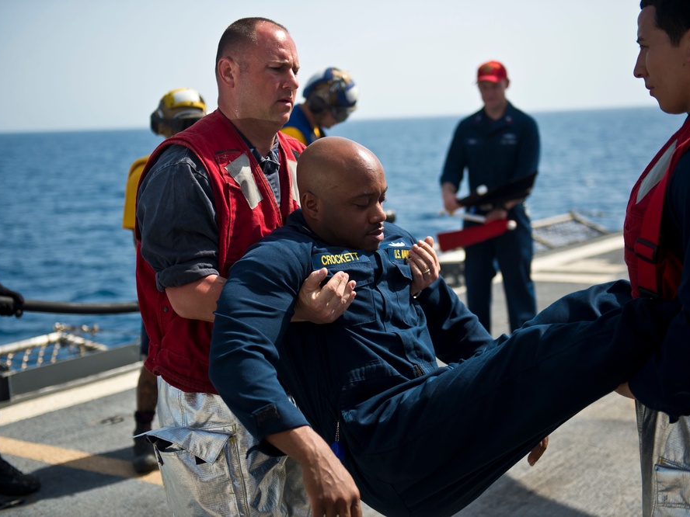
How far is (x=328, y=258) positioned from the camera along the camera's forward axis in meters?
2.43

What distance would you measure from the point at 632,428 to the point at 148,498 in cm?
286

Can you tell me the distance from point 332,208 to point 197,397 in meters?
0.78

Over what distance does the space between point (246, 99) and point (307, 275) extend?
2.25 ft

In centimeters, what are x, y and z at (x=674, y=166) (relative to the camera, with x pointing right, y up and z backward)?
(83, 23, -194)

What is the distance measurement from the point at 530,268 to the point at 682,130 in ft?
13.8

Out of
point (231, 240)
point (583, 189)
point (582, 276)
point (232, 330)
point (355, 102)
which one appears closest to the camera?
point (232, 330)

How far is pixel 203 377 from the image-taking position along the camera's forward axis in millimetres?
2569

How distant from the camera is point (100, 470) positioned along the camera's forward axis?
4.47m

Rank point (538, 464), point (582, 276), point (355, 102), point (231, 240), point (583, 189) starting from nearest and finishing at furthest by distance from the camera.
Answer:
point (231, 240) → point (538, 464) → point (355, 102) → point (582, 276) → point (583, 189)

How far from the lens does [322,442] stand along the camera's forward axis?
2.06 meters

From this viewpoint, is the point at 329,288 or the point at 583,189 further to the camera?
the point at 583,189

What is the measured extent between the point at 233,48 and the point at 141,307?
0.96 meters

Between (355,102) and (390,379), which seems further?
(355,102)

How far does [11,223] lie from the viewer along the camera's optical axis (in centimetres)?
4319

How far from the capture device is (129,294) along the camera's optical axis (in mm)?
23557

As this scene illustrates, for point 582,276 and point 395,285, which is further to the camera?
point 582,276

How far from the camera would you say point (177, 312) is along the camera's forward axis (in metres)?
2.47

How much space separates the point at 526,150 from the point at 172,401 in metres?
4.34

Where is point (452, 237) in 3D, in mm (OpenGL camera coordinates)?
(882, 169, -6286)

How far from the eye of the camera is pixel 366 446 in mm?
2304

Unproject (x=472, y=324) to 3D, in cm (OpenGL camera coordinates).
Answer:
(47, -24, -282)

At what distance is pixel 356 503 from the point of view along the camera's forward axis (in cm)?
200
